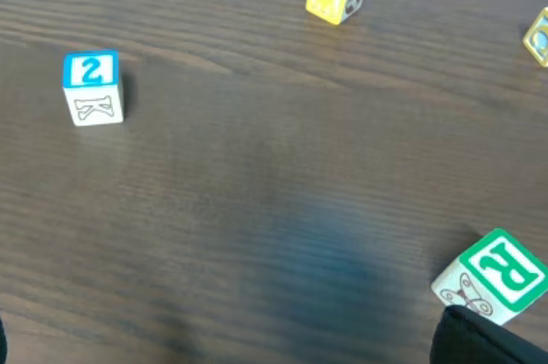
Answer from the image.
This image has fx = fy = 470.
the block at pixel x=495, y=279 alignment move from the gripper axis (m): 0.115 to the right and 0.054 down
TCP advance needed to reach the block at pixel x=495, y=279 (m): 0.080
